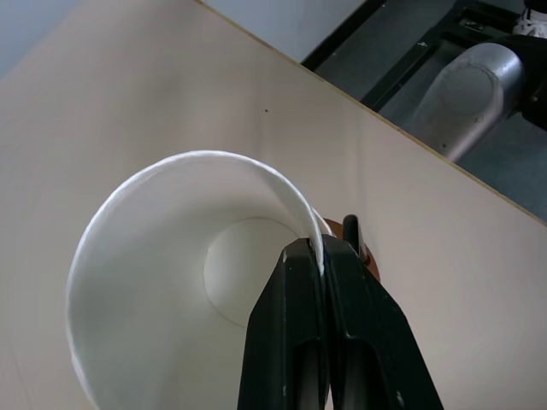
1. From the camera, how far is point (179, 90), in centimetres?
34.4cm
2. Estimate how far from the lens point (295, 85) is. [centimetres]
31.3cm
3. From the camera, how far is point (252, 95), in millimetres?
320mm
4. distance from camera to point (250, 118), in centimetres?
31.3cm
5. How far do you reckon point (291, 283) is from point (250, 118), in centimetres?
26.3cm
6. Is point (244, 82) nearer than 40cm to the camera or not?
yes
